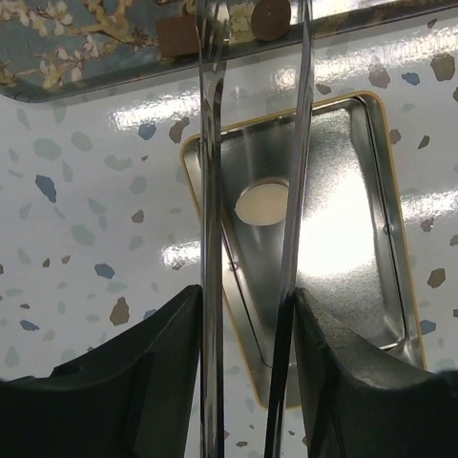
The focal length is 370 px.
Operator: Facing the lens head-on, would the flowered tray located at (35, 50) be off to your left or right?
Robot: right
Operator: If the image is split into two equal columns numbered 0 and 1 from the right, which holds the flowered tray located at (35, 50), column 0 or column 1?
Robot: column 1
